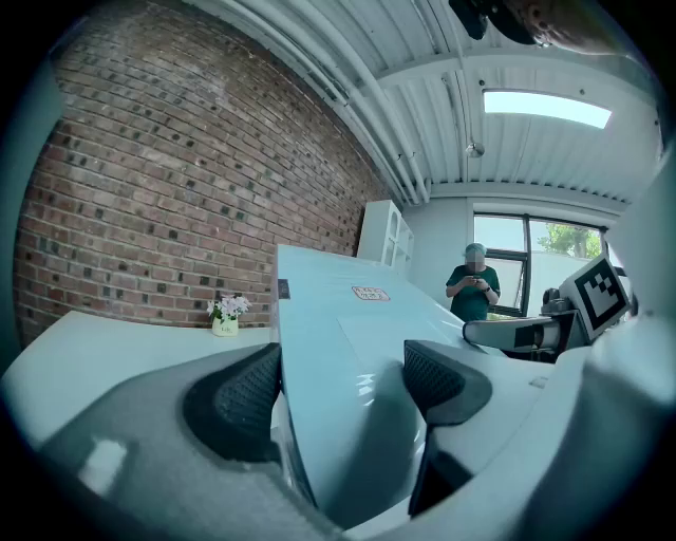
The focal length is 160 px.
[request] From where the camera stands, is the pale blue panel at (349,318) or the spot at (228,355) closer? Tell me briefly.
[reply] It's the spot at (228,355).
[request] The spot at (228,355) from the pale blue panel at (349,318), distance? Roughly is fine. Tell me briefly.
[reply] My estimate is 8 centimetres.
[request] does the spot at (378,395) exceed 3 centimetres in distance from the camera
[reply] Yes.
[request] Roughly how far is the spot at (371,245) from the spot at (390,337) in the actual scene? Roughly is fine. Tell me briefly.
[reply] I'd say 132 centimetres.
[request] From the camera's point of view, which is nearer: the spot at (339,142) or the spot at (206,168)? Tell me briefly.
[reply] The spot at (206,168) is closer.
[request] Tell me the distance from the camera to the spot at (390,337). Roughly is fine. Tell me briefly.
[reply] Maybe 11 centimetres.
